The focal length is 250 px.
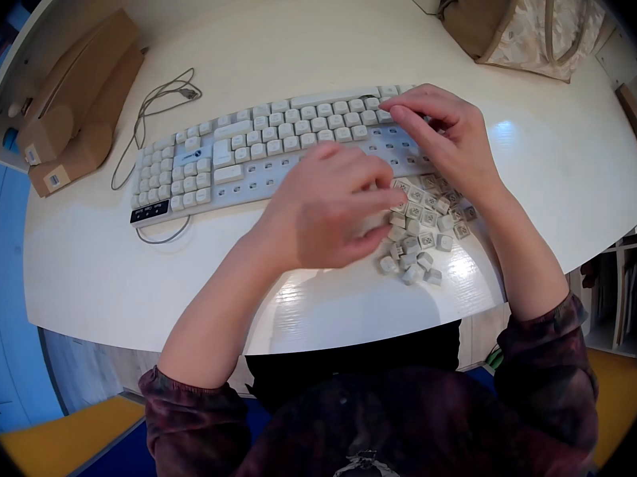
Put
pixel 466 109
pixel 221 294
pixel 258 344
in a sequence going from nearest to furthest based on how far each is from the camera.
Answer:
1. pixel 466 109
2. pixel 221 294
3. pixel 258 344

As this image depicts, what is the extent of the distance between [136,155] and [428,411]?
20.38 inches

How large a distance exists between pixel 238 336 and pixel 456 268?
0.790ft

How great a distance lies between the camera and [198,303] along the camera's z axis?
213 millimetres

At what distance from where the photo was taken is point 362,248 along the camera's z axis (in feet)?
0.697

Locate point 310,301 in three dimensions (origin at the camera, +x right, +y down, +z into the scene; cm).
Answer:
(-0.8, 6.6, 25.1)

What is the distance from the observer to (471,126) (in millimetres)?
151

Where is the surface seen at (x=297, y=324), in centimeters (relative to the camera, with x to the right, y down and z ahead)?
(-2.2, 9.1, 25.0)

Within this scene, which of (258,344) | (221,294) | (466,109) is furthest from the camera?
(258,344)

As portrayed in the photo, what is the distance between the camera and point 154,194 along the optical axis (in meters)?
0.257

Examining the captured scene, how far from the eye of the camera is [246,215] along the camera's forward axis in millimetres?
271

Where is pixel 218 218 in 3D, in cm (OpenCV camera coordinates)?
(-11.7, -2.3, 27.0)

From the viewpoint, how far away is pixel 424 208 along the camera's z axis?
9.62 inches

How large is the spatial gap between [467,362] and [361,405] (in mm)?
955

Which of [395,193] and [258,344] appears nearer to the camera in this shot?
[395,193]

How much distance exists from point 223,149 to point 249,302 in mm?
174

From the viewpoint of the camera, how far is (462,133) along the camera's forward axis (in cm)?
15.5

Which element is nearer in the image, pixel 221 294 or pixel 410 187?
pixel 221 294

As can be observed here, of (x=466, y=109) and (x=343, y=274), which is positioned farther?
(x=343, y=274)

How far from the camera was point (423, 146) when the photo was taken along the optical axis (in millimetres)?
176

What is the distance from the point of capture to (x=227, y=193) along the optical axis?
25.5 centimetres

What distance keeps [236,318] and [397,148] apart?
0.237 meters
